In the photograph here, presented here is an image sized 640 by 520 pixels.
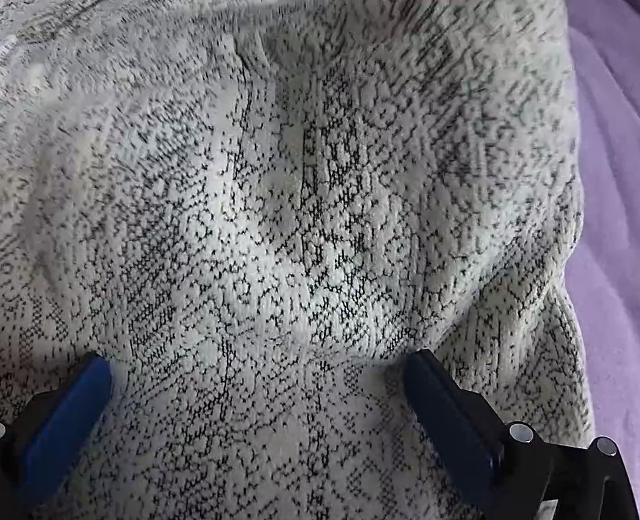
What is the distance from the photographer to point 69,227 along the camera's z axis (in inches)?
3.91

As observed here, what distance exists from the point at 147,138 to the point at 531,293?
0.481 feet

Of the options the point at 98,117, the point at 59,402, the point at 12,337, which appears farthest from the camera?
the point at 98,117

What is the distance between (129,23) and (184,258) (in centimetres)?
13.0

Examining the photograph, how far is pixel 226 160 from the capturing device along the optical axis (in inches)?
4.51

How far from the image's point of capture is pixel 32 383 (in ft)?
0.284

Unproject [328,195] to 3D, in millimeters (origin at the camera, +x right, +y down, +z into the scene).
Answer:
(3, -20, 111)

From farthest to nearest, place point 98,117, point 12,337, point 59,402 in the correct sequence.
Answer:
point 98,117
point 12,337
point 59,402

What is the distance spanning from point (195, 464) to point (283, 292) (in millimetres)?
59

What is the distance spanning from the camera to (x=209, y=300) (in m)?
0.106

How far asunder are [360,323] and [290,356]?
0.025 metres

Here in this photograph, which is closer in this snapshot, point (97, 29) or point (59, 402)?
point (59, 402)

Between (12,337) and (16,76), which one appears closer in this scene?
(12,337)

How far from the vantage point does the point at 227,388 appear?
3.98 inches

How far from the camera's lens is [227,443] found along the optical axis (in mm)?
94

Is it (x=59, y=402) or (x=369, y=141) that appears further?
(x=369, y=141)

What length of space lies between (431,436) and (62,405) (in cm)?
9.9

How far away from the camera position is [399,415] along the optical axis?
109 millimetres

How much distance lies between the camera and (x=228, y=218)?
0.362 ft

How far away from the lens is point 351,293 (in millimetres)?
114

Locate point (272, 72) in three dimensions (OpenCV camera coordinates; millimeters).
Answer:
(-16, -72, 126)

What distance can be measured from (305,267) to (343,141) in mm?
41

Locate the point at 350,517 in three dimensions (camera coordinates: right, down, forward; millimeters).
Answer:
(12, 74, 86)
